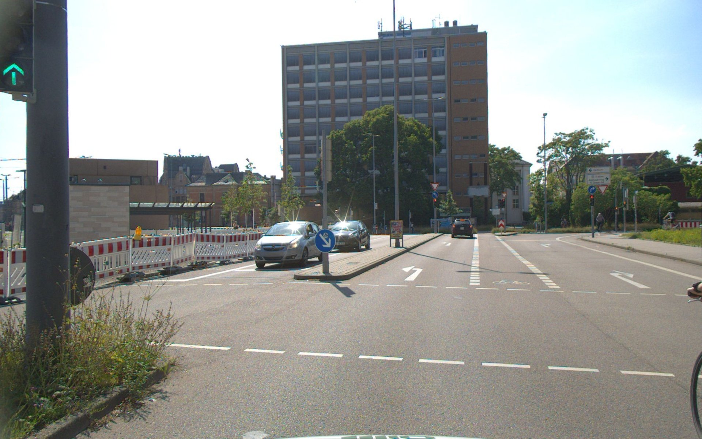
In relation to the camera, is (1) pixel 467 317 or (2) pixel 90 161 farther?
(2) pixel 90 161

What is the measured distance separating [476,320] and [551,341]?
169cm

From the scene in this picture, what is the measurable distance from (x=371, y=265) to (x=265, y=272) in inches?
128

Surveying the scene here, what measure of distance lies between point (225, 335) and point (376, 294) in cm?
467

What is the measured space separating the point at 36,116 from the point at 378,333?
16.1ft

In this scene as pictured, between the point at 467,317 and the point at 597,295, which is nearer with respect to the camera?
the point at 467,317

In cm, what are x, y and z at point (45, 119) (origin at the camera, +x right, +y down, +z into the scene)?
(-262, -77, 497)

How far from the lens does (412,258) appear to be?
2264 centimetres

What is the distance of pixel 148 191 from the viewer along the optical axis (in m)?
50.1

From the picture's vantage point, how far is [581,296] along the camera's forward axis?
39.1 feet

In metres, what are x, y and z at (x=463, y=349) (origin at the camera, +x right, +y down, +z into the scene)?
(1.28, 1.53, 7.09)

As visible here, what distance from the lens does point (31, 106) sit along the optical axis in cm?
500

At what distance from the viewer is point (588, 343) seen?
749cm

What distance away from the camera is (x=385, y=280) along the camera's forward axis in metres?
14.7

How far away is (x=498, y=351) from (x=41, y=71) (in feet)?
18.1

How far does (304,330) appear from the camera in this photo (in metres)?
8.24

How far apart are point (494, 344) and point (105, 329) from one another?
4568 millimetres

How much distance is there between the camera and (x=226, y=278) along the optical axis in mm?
16108

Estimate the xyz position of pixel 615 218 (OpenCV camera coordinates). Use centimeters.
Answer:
(3298, 27, 7530)

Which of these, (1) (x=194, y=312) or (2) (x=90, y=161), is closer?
(1) (x=194, y=312)

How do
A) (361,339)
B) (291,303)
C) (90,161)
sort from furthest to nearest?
(90,161) → (291,303) → (361,339)

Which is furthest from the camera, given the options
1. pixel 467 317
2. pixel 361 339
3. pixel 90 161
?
pixel 90 161

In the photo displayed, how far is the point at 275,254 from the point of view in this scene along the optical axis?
19.1 meters
